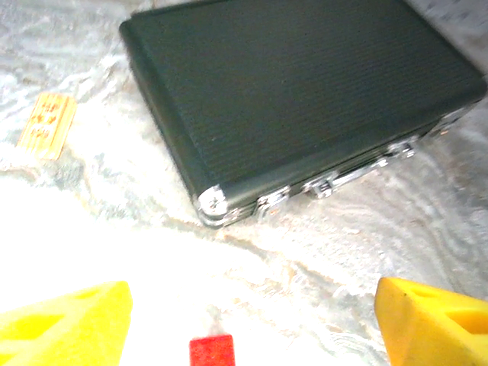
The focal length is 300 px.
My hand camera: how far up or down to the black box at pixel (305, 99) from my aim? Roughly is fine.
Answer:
up 3 centimetres
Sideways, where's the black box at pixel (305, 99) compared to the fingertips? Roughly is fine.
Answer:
right 4 centimetres
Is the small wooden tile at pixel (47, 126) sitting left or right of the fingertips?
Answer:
left
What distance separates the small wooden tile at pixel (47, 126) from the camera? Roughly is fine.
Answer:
27 centimetres
